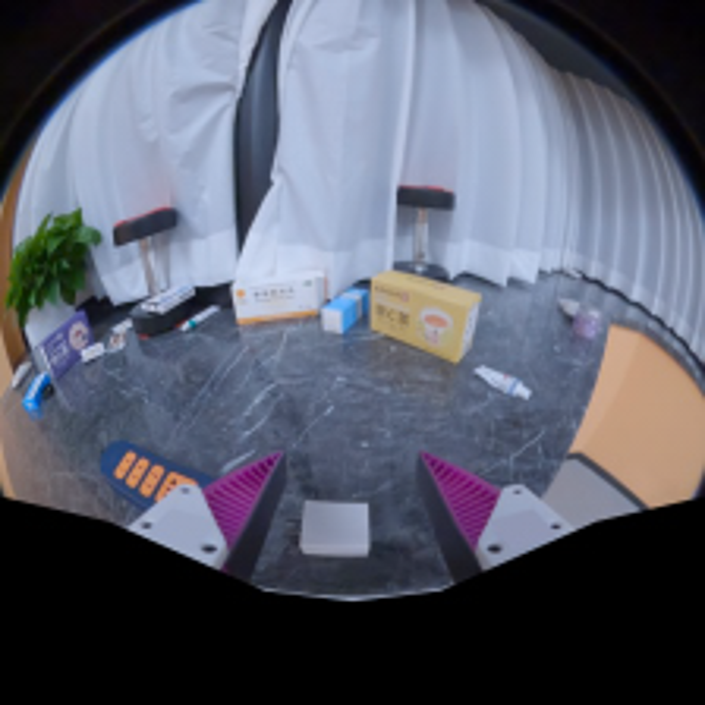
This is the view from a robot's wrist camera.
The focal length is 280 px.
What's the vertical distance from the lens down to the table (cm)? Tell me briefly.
It's 24 cm up.

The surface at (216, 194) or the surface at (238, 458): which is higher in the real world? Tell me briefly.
It's the surface at (216, 194).

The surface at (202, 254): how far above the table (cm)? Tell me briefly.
It's 14 cm up.

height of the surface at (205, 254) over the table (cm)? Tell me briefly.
It's 14 cm up.

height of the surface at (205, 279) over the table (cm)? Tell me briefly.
It's 8 cm up.

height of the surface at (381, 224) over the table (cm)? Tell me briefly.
It's 17 cm up.

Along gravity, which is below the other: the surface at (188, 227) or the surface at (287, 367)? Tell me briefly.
The surface at (287, 367) is lower.

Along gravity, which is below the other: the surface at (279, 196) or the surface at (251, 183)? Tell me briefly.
The surface at (279, 196) is lower.

